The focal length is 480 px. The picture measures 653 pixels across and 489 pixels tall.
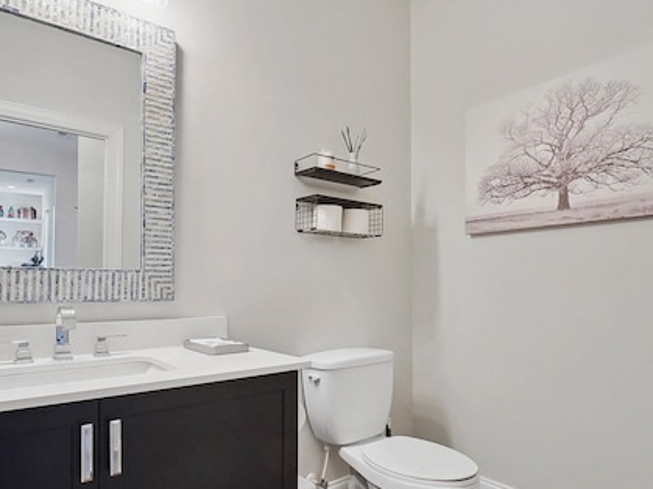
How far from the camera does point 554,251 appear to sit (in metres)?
1.96

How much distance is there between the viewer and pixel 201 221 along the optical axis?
1834 mm

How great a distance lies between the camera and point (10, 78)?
1.48 meters

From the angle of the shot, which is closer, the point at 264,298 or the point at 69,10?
the point at 69,10

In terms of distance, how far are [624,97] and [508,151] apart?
0.49m

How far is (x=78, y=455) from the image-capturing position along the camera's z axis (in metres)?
1.02

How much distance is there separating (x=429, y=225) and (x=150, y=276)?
1.44 metres

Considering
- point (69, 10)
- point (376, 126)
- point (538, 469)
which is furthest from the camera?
point (376, 126)

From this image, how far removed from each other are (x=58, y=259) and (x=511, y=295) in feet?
5.83

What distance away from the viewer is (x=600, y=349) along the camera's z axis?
5.89ft

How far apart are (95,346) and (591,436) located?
183cm

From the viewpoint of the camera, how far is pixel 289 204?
209cm

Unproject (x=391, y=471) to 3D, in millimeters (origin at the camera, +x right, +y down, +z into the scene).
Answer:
(228, 785, 1615)

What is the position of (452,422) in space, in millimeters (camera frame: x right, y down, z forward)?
(629, 888, 2319)

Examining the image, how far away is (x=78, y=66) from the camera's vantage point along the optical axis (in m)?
1.60

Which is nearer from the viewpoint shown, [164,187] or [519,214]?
[164,187]

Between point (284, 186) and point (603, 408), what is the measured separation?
1.56 m

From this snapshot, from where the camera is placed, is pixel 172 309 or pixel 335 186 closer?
pixel 172 309

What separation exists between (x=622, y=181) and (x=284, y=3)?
157 cm

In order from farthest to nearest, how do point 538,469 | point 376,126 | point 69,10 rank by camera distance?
point 376,126, point 538,469, point 69,10

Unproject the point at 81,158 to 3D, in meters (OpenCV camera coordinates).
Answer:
(-0.80, -0.28, 1.60)

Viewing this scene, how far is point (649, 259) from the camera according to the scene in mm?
1677

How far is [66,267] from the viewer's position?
1534mm
